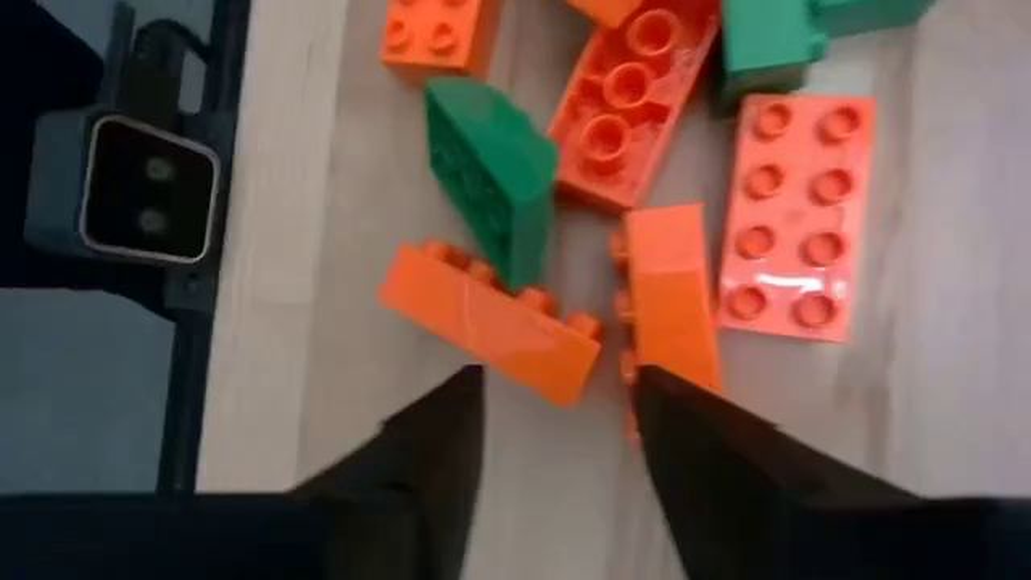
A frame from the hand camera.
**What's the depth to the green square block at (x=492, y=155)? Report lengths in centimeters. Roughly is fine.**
Roughly 13 cm

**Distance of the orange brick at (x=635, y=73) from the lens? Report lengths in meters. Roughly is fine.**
Roughly 0.15 m

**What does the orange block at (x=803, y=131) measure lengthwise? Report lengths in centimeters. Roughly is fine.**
Roughly 6 cm

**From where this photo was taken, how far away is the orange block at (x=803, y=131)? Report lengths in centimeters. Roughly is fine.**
Roughly 14 cm

